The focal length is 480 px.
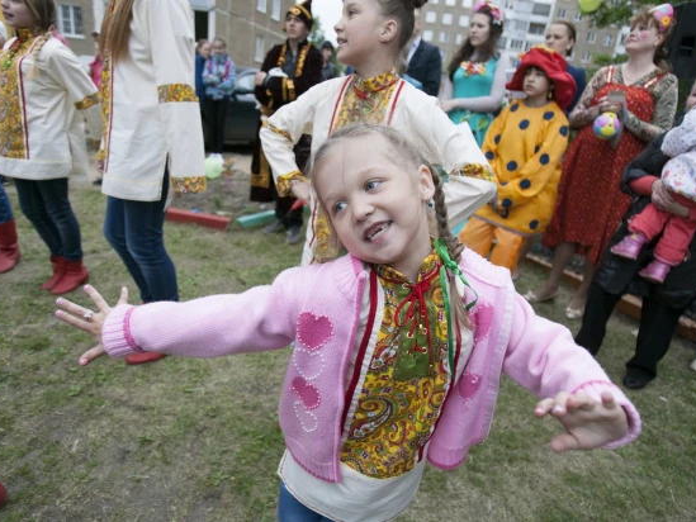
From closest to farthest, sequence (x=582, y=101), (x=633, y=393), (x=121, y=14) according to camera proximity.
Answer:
(x=121, y=14) < (x=633, y=393) < (x=582, y=101)

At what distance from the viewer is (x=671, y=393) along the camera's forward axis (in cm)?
302

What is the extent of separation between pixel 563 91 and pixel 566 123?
0.22 m

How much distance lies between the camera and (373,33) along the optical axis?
6.28 feet

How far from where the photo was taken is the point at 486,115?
4158mm

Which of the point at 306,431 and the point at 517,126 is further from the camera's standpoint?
the point at 517,126

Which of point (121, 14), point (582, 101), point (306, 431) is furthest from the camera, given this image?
point (582, 101)

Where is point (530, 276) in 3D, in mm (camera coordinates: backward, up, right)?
(-4705, -156, 1798)

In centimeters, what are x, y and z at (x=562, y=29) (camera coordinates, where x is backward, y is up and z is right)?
(-405, 196, 182)

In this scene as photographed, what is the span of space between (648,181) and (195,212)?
4.27 meters

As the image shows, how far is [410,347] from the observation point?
1.19 meters

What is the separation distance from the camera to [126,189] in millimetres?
2502

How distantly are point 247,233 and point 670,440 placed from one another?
13.1ft

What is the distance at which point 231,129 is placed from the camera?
9.45 metres

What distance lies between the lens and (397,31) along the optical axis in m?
1.97

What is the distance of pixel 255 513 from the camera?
194 cm

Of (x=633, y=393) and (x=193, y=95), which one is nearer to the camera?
(x=193, y=95)

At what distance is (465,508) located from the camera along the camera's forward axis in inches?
81.0

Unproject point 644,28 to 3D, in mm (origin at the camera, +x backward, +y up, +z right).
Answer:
(-3366, 1643, 2095)

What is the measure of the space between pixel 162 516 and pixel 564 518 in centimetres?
167

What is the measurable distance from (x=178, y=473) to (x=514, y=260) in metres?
2.67

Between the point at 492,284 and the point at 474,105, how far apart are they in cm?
314

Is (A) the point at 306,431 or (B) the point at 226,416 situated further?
(B) the point at 226,416
